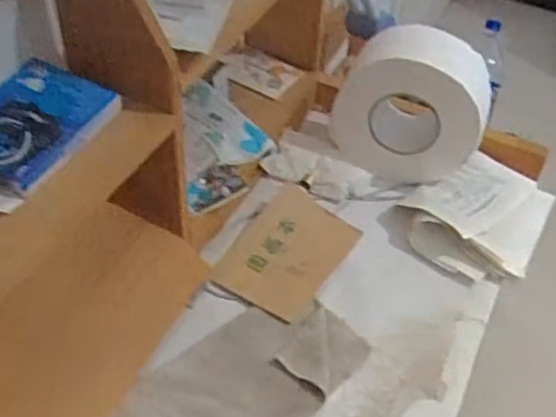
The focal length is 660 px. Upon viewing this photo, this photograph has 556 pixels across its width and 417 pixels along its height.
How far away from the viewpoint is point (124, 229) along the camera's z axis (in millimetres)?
770

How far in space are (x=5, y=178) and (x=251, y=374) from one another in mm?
339

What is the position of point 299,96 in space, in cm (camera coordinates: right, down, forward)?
(3.5, -17.9, 105.7)

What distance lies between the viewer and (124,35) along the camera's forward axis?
2.057 ft

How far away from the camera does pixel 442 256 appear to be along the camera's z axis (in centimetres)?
85.6

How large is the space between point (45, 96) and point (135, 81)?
0.299ft

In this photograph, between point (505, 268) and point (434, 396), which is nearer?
point (434, 396)

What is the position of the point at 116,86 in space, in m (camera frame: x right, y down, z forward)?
(-0.167, -0.126, 0.694)

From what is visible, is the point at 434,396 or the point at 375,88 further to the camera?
the point at 375,88

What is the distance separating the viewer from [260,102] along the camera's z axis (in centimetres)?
101.7

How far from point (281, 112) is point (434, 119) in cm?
25.5

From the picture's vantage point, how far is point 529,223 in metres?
0.884

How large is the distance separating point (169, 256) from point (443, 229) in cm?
35.7

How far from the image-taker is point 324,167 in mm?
967

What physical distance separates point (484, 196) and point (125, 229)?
50.3cm

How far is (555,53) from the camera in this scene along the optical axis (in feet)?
7.899

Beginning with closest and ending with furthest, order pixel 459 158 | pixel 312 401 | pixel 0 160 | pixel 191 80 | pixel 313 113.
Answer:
pixel 0 160 → pixel 312 401 → pixel 191 80 → pixel 459 158 → pixel 313 113

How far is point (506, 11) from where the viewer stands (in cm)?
269.9

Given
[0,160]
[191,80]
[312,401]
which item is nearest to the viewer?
[0,160]

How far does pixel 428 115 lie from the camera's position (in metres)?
0.910

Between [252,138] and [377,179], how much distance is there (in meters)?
0.232

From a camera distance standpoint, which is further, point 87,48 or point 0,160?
point 87,48

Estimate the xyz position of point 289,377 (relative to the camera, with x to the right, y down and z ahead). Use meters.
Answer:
(0.013, 0.191, 0.735)
